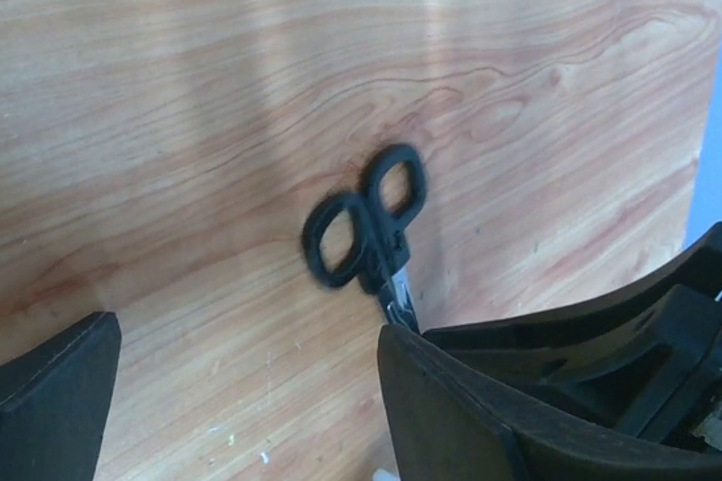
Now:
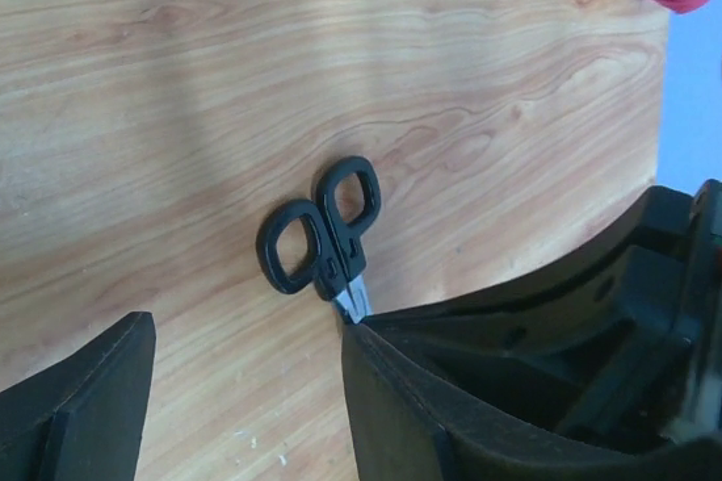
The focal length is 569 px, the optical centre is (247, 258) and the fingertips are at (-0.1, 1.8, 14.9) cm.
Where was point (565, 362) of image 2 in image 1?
[596, 391]
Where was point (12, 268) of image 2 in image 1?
out of view
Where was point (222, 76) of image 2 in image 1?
[204, 12]
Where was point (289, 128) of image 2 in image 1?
[286, 80]
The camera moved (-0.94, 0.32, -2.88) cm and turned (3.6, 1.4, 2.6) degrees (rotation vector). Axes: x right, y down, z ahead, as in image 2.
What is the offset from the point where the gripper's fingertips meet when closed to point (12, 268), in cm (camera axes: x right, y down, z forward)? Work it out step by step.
In image 1: out of view, so can't triangulate
Depth: about 14.8 cm
Right of the camera = (x - centre x) * depth / focal length = (12 - 247) * 14.8 / 569 = -6.1 cm
Down from the camera = (y - centre y) * depth / focal length = (268 - 258) * 14.8 / 569 = 0.3 cm
From the fingertips = (right, down, depth) - fingertips = (-6.1, 0.3, 14.8) - (-0.1, 1.8, 14.9) = (-6.0, -1.5, -0.1) cm
Between the fingers? no
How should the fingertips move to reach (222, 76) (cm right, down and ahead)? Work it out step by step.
In image 1: (204, 12)
Lens distortion: small
With the camera's turn undone = (204, 12) rotated by (-3.6, -1.4, -2.6) degrees = (181, 55)
Disparity in x = 181 - 222 = -41 px
Pixels from centre = 181 - 247 = -66 px
Depth = (focal length * move right - pixels from centre * move ahead) / disparity = (569 * (-0.94) - (-66) * (-2.88)) / (-41) = (-534.86 - 190.08) / (-41) = -724.94 / (-41) = 17.7 cm
Right of the camera = (x - centre x) * depth / focal length = (222 - 247) * 17.7 / 569 = -0.8 cm
Down from the camera = (y - centre y) * depth / focal length = (76 - 258) * 17.7 / 569 = -5.7 cm
From the fingertips = (right, down, depth) - fingertips = (-0.8, -5.7, 17.7) - (-0.1, 1.8, 14.9) = (-0.7, -7.5, 2.8) cm
Between the fingers? no
